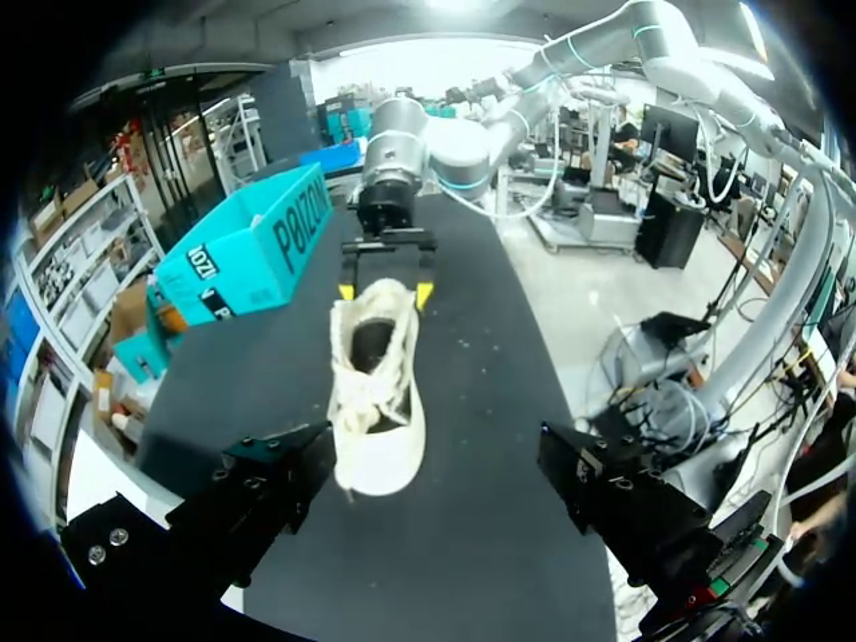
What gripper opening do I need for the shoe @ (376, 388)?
0.077 m
